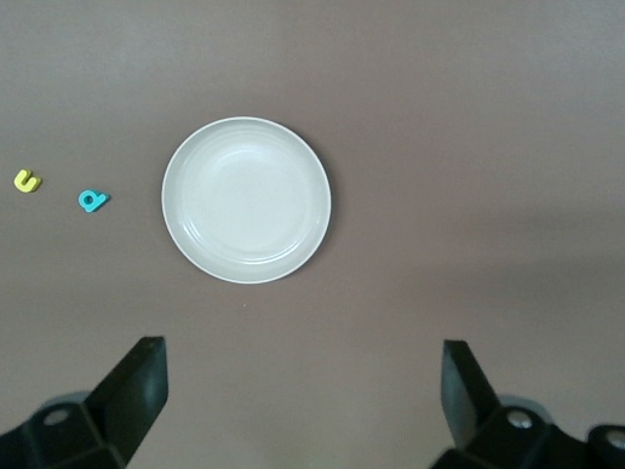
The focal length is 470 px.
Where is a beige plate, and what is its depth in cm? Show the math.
Location: (245, 200)
Opposite edges: (186, 139), (306, 260)
Apparent size = sqrt((306 - 186)^2 + (260 - 139)^2) = 170 px
Physical size ≈ 19.9 cm
Distance from the camera = focal length * physical size / apparent size = 470 * 19.9 / 170 = 55.0 cm
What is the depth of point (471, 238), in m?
0.572
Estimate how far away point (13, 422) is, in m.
0.621
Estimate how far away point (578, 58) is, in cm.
53.8
